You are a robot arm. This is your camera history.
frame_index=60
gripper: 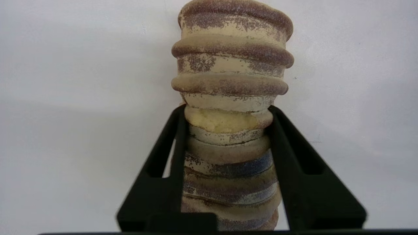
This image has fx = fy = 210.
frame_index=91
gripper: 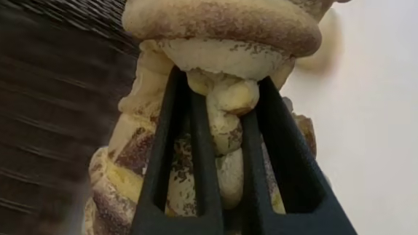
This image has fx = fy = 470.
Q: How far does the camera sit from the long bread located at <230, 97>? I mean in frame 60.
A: ~10.5 cm
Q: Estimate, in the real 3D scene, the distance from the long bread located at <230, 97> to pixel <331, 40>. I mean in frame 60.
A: ~8.0 cm
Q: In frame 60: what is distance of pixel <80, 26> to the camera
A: ~13.2 cm
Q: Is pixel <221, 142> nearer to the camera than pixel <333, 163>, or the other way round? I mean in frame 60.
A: Pixel <221, 142>
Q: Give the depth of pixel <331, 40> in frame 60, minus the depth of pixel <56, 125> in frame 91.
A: -22.4 cm
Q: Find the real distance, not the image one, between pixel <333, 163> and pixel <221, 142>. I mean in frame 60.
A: ~9.5 cm
